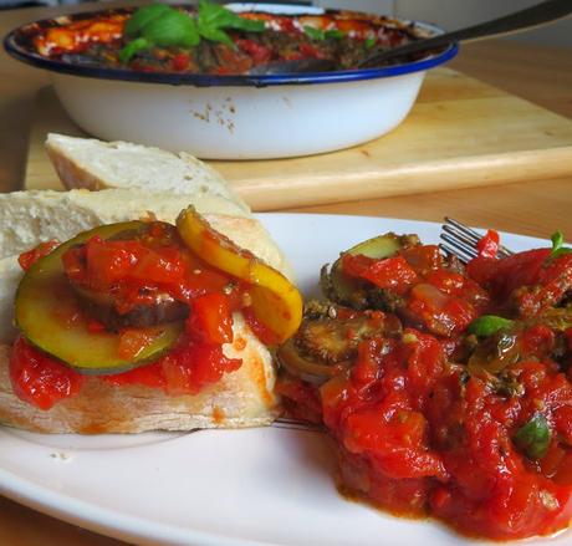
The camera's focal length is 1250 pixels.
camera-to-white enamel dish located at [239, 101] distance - 71.2cm
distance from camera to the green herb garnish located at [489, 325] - 49.0cm
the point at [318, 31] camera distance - 89.6cm
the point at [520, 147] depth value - 78.3cm
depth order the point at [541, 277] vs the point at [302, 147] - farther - the point at [302, 147]
